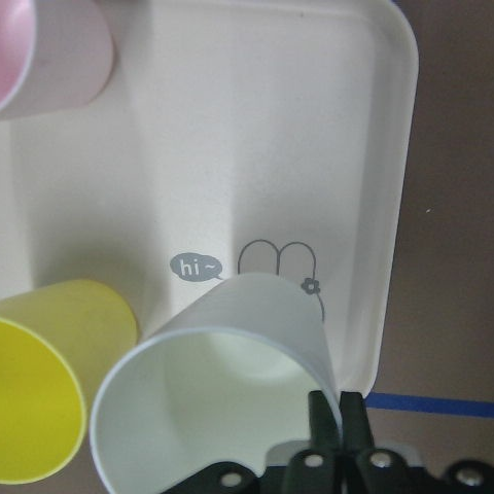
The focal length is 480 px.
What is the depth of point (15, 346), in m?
0.241
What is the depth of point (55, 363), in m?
0.252
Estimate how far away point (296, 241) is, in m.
0.256
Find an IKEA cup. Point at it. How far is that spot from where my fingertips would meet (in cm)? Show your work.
Where the fingertips would meet: pixel (342, 420), depth ≈ 16.0 cm
IKEA cup: pixel (47, 344), depth ≈ 18.5 cm
Forward = object depth - fingertip depth = 18.5 - 16.0 = 2.5 cm
Right of the fingertips ≈ -11.2 cm
Down from the fingertips ≈ -2.0 cm
Total distance = √(forward² + right² + down²) = √(2.5² + (-11.2)² + (-2.0)²) = 11.6 cm
